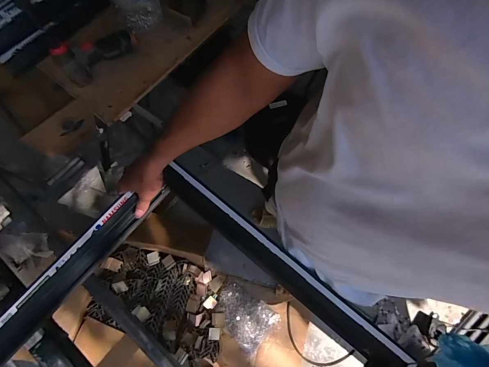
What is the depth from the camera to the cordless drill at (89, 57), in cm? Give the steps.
Edges: (50, 55), (135, 36)
True span parallel to the image plane ≈ 20.5 cm
Span in pixels = √((135 - 50)² + (55 - 36)²) = 87 px
Focal length ≈ 310 px
Distance = focal length · true span / span in pixels = 310 · 20.5 / 87 = 73.0 cm
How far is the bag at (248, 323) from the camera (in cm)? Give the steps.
Edges: (222, 287), (276, 324)
True span parallel to the image plane ≈ 26.2 cm
Span in pixels = √((276 - 222)² + (324 - 287)²) = 65 px
Distance = focal length · true span / span in pixels = 310 · 26.2 / 65 = 125.0 cm
